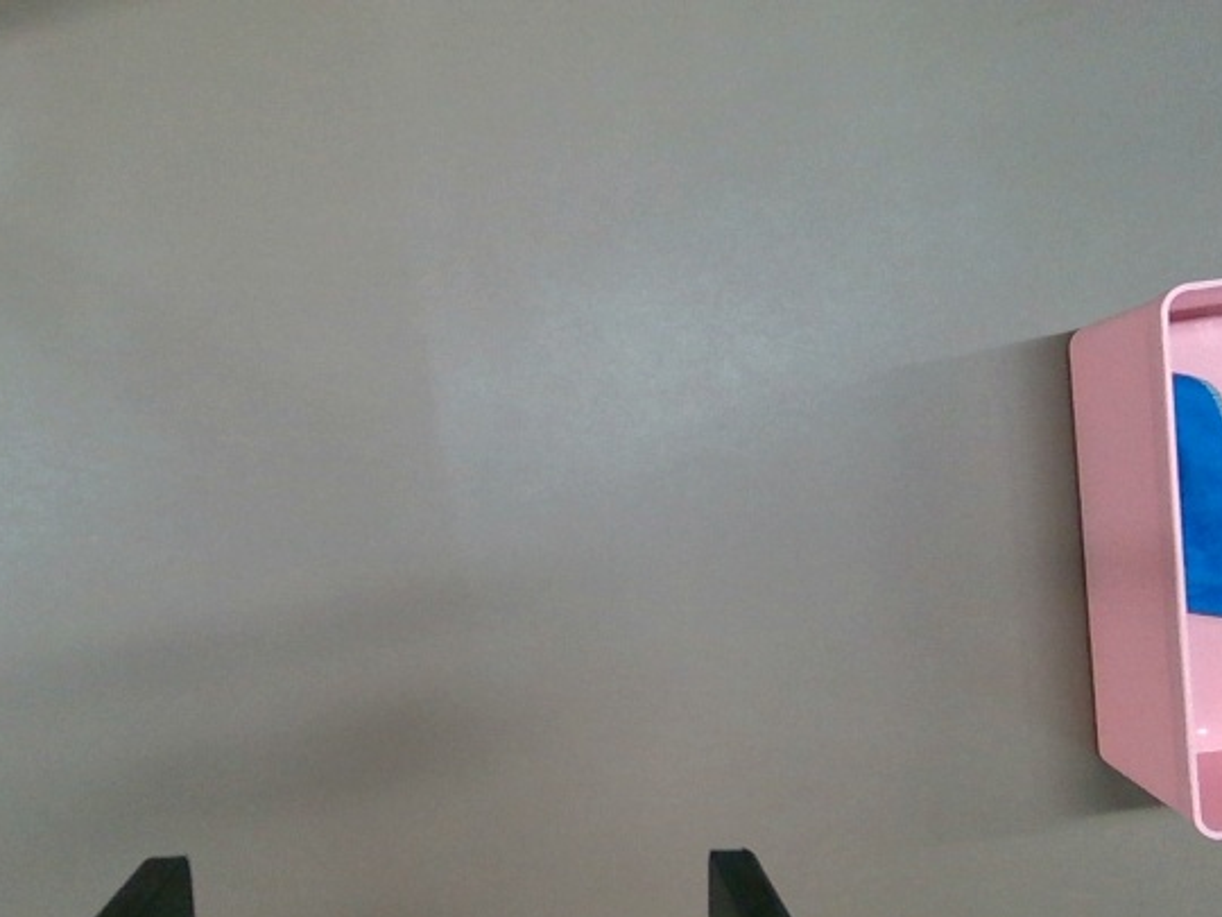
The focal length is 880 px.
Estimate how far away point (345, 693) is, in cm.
61.8
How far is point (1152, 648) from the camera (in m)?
0.527
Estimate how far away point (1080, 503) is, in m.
0.587
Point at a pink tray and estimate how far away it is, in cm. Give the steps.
Location: (1157, 655)
Opposite edges: (1150, 304), (1150, 791)
Span in the image = 791 - 304 = 487 px
Real span ~ 29.9 cm
Depth = focal length * real span / span in the image = 880 * 29.9 / 487 = 54.0 cm
